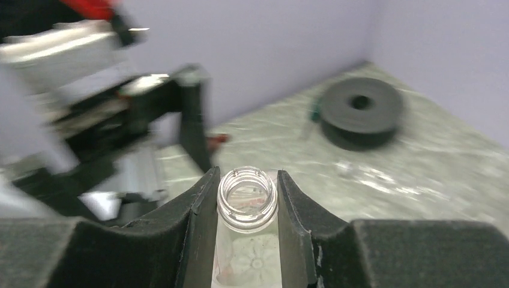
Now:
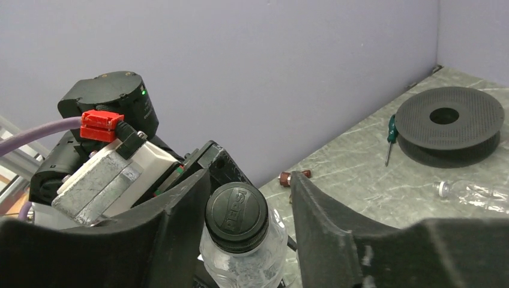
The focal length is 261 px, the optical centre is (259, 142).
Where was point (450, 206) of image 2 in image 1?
[347, 184]
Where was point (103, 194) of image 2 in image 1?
moved
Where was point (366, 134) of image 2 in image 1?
[290, 109]
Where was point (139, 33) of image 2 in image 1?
out of view
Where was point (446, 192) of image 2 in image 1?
[346, 171]
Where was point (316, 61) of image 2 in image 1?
[255, 20]
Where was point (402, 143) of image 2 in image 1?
[320, 121]
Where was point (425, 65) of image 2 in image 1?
[356, 57]
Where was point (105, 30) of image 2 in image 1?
out of view
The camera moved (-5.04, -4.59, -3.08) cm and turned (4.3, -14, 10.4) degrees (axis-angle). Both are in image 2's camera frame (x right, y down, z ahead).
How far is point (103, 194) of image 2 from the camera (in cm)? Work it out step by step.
In image 1: it moved, so can't triangulate
Estimated depth ~ 15.1 cm
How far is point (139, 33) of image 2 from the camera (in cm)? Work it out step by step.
In image 1: out of view, so can't triangulate
Estimated depth ~ 49.5 cm
